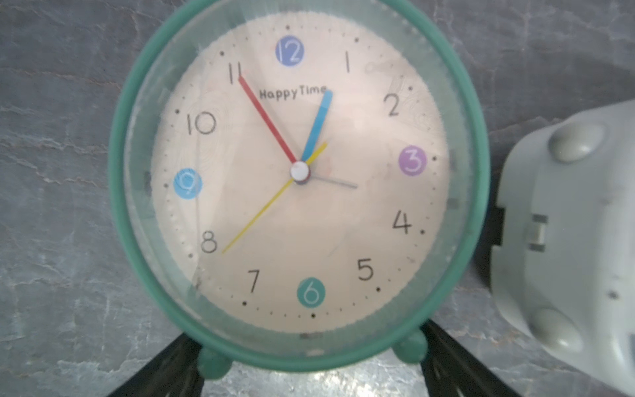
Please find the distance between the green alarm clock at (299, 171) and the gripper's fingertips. 62 mm, roughly.
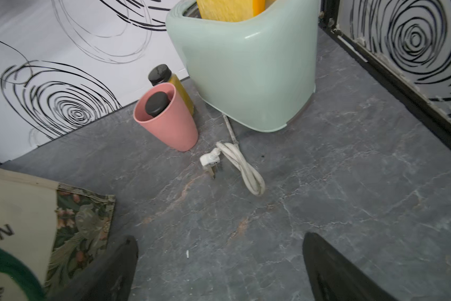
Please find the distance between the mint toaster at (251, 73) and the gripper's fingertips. 171 mm, roughly.
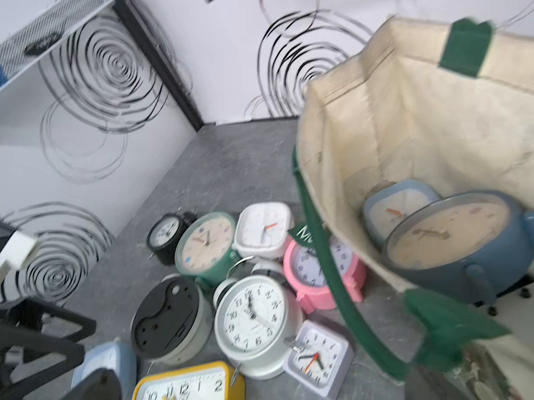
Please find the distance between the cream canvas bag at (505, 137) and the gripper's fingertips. 280 mm, roughly.
